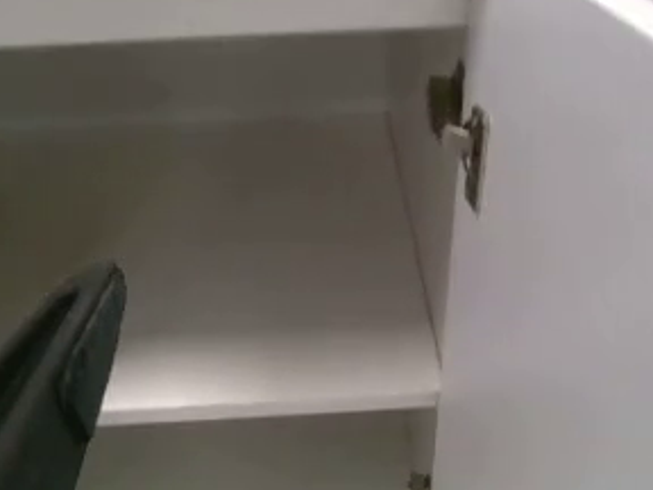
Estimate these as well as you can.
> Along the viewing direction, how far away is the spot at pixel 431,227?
Maybe 588 mm.
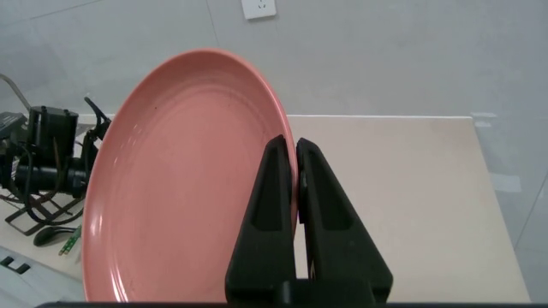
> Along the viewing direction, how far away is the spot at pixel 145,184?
Maybe 188 mm.
